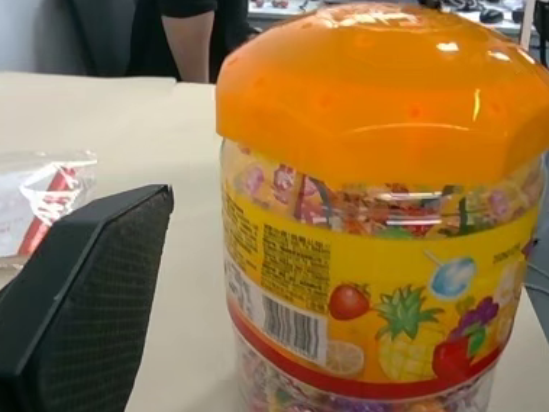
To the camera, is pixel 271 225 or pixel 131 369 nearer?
pixel 131 369

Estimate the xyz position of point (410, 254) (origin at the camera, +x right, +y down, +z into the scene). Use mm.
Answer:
(42, 15, 174)

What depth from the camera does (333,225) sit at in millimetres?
176

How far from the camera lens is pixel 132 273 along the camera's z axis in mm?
84

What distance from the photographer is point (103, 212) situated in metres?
0.081

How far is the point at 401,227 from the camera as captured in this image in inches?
6.69

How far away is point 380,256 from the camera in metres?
0.176

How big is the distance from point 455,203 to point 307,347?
0.258 feet

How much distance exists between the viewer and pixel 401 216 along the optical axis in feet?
0.553

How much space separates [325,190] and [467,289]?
5.8 centimetres

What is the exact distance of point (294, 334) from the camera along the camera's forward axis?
0.209 meters

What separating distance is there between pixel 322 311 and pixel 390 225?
0.043 metres

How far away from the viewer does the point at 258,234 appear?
0.199m

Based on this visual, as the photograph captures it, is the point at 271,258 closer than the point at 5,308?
No

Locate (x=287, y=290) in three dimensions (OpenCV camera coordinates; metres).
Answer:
(0.005, 0.029, 0.201)

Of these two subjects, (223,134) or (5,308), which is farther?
(223,134)

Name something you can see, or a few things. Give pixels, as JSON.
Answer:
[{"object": "orange domed lid", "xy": [390, 90]}]
